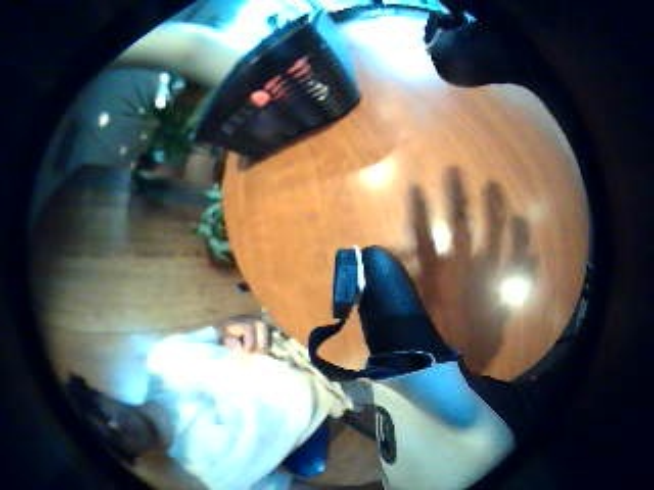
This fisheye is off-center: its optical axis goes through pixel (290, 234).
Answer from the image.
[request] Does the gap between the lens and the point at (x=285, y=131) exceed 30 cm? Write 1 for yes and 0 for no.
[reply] 0
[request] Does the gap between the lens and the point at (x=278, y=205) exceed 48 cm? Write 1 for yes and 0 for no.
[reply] 0
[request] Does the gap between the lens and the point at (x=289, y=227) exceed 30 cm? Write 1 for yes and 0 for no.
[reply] 0
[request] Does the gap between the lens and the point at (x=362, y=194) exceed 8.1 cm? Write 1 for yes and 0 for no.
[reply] 1
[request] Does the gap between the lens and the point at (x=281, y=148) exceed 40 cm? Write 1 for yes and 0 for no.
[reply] 0
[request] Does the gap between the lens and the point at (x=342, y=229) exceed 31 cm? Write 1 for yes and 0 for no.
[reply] 0
